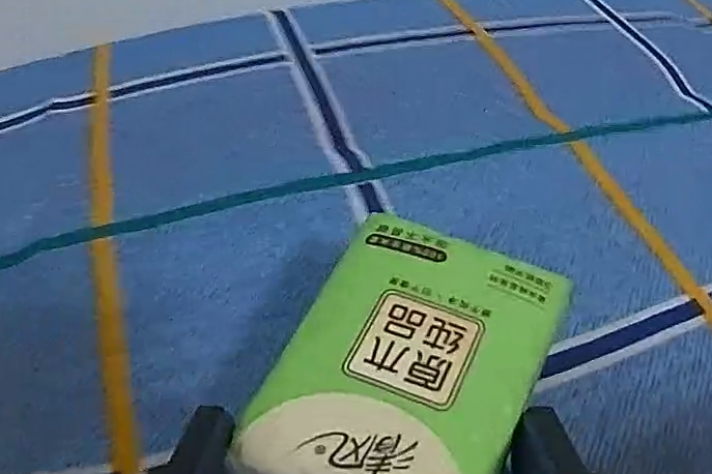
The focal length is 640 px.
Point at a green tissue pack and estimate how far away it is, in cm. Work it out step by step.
Position in the image: (377, 428)
Opposite edges: (284, 350), (511, 433)
Apparent size = sqrt((511 - 284)^2 + (433 - 350)^2) = 242 px
True size: about 4.5 cm
Depth = focal length * true size / apparent size = 640 * 4.5 / 242 = 11.9 cm
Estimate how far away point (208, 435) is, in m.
0.103
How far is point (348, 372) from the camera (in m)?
0.117
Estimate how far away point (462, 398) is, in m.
0.116
